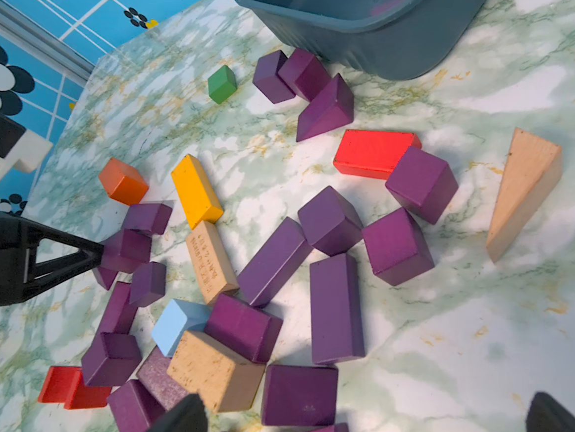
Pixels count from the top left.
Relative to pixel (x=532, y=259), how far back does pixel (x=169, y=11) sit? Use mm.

472 mm

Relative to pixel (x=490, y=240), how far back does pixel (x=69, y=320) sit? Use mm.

268 mm

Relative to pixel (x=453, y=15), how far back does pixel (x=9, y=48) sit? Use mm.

511 mm

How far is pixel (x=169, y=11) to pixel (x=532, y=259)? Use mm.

667 mm

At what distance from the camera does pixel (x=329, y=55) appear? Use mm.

287 mm

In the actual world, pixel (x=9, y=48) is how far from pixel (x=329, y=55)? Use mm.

695 mm

